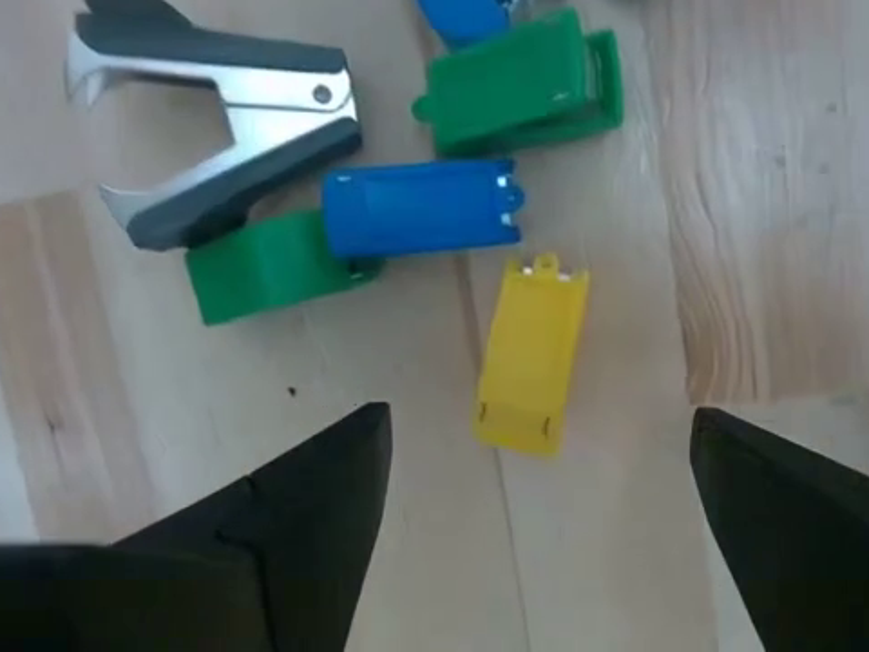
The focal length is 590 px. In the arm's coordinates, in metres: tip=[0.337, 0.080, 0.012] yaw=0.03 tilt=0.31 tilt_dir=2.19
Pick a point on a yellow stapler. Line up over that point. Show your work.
Yellow stapler: pixel (531, 354)
Where the gripper would land: (548, 422)
Gap right in the picture: about -0.004 m
Gap up in the picture: about 0.013 m
Picture right, in the arm's axes = (cos(yaw), sin(yaw)) = (cos(0.03), sin(0.03)) = (1.000, 0.030)
Picture up, in the arm's axes = (-sin(yaw), cos(yaw)) = (-0.030, 1.000)
Move = gap right * picture right + gap up * picture up = -0.004 * (1.000, 0.030) + 0.013 * (-0.030, 1.000) = (-0.004, 0.013) m
Target = tip + move = (0.337, 0.080) + (-0.004, 0.013) = (0.333, 0.093) m
Length of the move = sqrt((-0.004)^2 + 0.013^2) = 0.014 m
Lined up to begin with (within 0.02 m)? 0.014 < 0.02, so yes
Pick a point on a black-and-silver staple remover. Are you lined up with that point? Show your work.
Black-and-silver staple remover: pixel (290, 131)
Where the gripper would land: (548, 422)
Gap right in the picture: about -0.055 m
Gap up in the picture: about 0.058 m
Picture right, in the arm's axes = (cos(yaw), sin(yaw)) = (cos(0.03), sin(0.03)) = (1.000, 0.030)
Picture up, in the arm's axes = (-sin(yaw), cos(yaw)) = (-0.030, 1.000)
Move = gap right * picture right + gap up * picture up = -0.055 * (1.000, 0.030) + 0.058 * (-0.030, 1.000) = (-0.057, 0.056) m
Target = tip + move = (0.337, 0.080) + (-0.057, 0.056) = (0.280, 0.136) m
Length of the move = sqrt((-0.057)^2 + 0.056^2) = 0.080 m
Lined up (within 0.02 m)? 0.080 >= 0.02, so no
